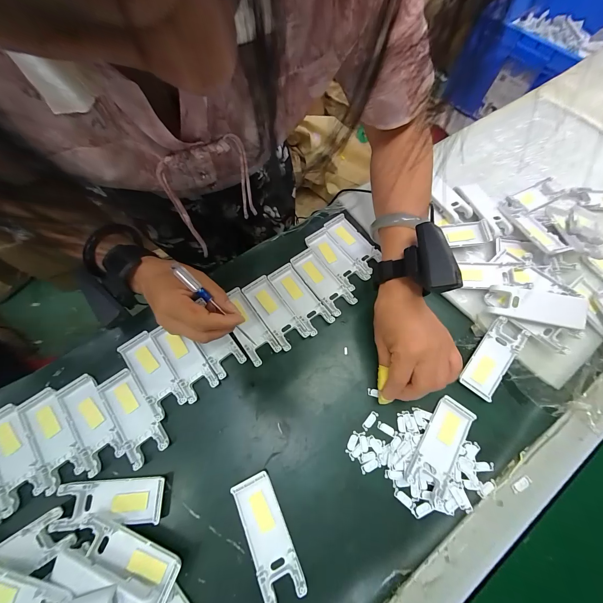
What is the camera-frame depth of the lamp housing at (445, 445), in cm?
28.6
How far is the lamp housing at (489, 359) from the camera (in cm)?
31.9
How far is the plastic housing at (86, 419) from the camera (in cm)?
28.8
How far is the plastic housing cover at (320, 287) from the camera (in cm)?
36.3
